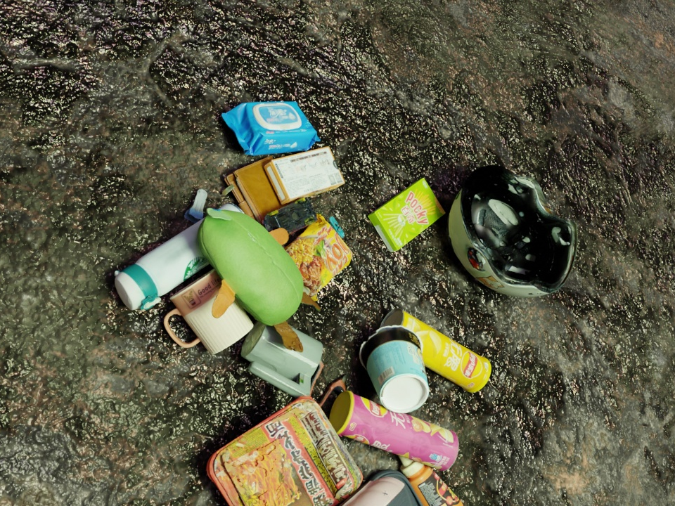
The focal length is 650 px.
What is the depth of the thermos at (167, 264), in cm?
97.9
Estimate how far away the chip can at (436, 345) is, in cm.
117.2
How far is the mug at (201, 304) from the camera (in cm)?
97.2
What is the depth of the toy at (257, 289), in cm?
96.2
